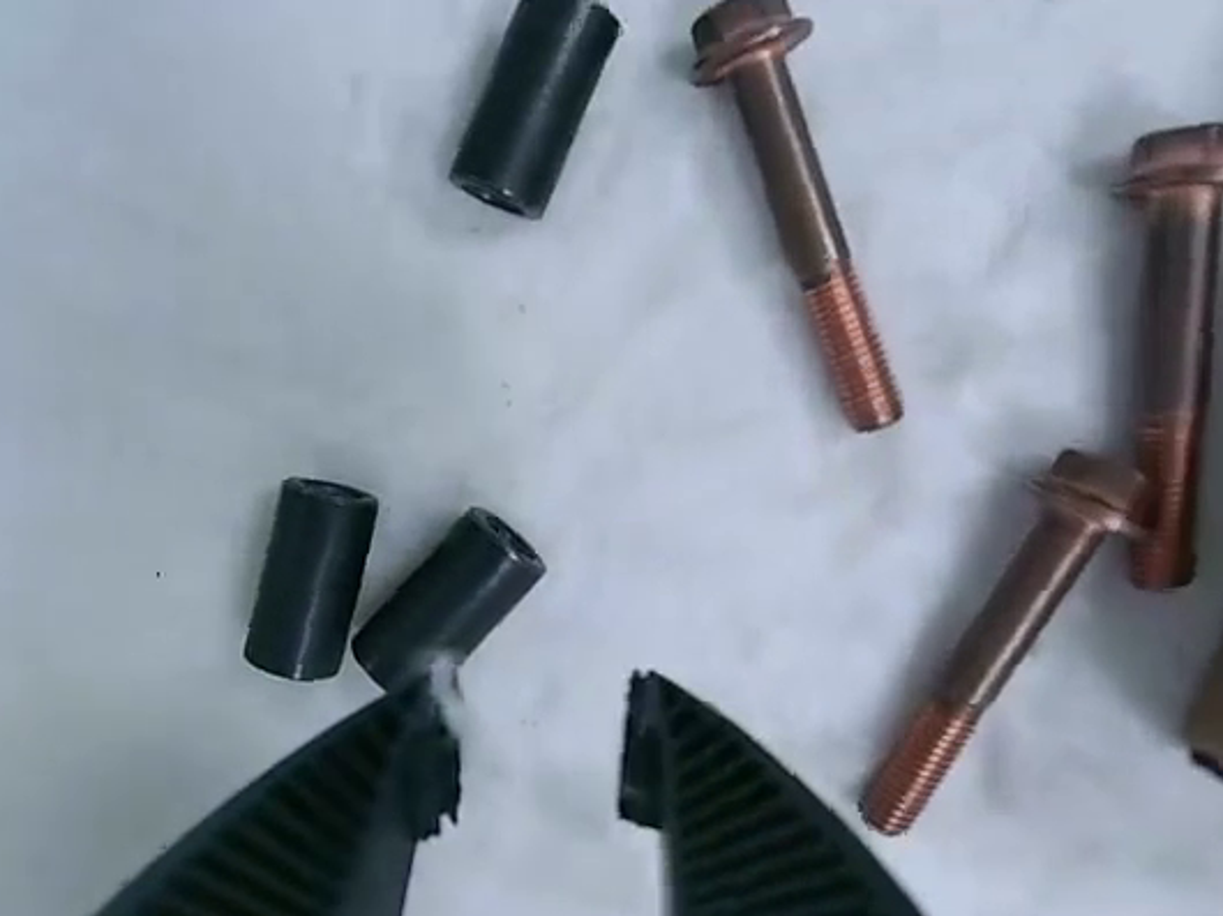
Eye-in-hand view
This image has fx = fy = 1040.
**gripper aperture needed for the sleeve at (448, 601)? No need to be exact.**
17 millimeters

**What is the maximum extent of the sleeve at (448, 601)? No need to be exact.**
37 millimeters

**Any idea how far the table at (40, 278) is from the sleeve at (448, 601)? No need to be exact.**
100 millimeters

